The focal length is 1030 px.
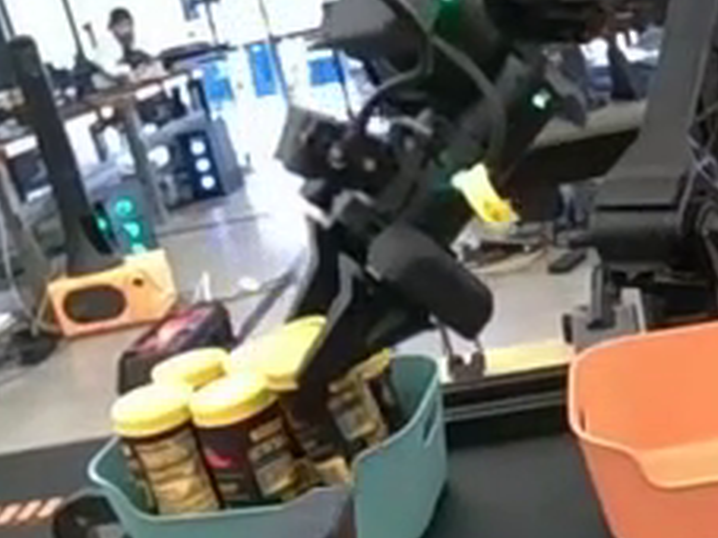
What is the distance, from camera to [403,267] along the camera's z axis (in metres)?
0.485

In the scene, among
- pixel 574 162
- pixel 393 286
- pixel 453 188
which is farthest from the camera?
pixel 574 162

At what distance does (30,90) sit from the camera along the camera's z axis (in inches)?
162.54

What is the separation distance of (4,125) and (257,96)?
4.315 ft

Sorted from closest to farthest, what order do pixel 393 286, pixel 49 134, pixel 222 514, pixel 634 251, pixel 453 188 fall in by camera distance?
pixel 393 286 < pixel 453 188 < pixel 222 514 < pixel 634 251 < pixel 49 134

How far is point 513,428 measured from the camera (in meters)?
0.719

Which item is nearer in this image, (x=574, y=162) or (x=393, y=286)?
(x=393, y=286)

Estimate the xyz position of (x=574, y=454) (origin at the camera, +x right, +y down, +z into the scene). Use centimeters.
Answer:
(14.4, 12.3, 66.5)

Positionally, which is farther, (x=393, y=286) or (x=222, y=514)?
(x=222, y=514)

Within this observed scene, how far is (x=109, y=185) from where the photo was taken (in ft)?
15.603

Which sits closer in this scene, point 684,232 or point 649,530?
point 649,530

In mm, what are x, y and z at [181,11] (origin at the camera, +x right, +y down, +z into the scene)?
(-822, -1221, 5201)

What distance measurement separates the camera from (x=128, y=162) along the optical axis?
503.2 cm

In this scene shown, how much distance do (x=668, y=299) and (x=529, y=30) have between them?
23.5 centimetres

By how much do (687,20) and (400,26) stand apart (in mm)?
286

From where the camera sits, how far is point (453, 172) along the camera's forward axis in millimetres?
541

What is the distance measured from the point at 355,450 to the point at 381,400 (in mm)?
38

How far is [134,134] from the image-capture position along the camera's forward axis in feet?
16.067

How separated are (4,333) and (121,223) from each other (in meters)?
0.753

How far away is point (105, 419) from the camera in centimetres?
347.2

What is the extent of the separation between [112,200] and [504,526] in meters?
4.247

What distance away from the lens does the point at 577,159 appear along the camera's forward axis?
104.8 centimetres

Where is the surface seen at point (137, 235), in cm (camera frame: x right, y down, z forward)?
(-94.2, -13.3, 466.1)
